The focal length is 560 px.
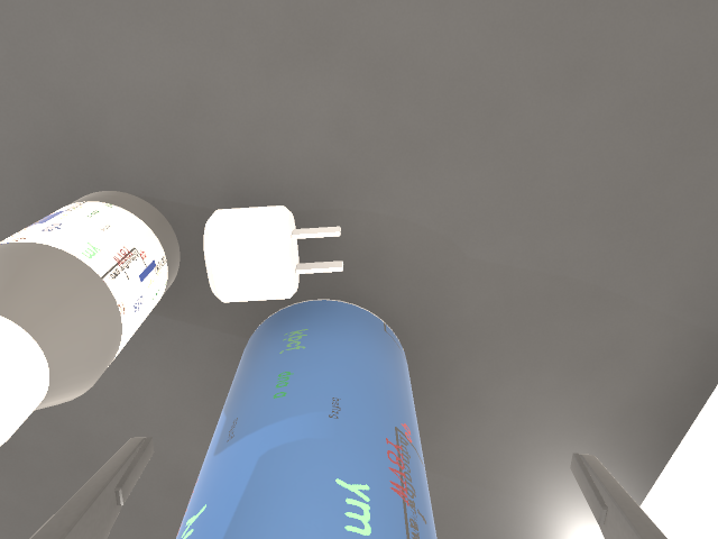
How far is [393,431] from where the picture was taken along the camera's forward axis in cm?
15.1

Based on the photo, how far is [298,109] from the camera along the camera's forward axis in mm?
189

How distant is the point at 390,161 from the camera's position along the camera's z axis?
0.641 feet

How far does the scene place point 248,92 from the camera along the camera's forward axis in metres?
0.187

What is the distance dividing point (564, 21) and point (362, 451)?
146 mm

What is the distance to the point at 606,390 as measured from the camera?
0.231 m

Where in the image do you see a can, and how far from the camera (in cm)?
(315, 436), 13.6 cm

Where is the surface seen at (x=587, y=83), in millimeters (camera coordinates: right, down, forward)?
(76, -62, 186)

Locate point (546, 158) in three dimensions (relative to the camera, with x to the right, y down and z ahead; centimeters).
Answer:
(6.6, -3.9, 19.6)

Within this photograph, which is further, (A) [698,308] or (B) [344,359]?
(A) [698,308]

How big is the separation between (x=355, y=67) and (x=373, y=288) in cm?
7.9

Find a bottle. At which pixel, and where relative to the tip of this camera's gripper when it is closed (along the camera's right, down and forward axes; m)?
(76, 297), offset (-0.071, -0.033, 0.018)

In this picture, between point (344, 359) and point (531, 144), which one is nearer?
point (344, 359)

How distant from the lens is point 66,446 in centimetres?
23.9

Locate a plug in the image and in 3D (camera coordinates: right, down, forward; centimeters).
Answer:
(258,253), at (-3.2, -0.5, 17.8)

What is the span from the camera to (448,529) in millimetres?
258

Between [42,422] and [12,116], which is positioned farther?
[42,422]

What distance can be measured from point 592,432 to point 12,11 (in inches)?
10.46

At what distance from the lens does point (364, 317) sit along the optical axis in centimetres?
20.5

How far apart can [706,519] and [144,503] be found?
234 millimetres
